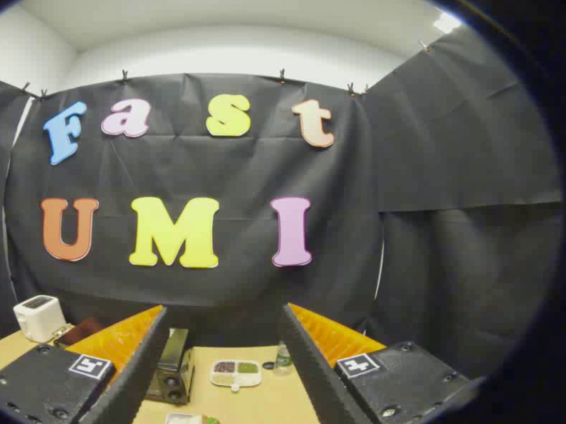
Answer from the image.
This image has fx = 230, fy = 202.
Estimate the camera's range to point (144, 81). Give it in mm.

About 769 millimeters.

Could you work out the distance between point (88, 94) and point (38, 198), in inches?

Looks like 25 inches.

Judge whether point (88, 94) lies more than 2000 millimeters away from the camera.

No

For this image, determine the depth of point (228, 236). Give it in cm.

Looks like 81 centimeters.

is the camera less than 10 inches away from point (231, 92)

No

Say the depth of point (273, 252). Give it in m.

Roughly 0.85 meters.

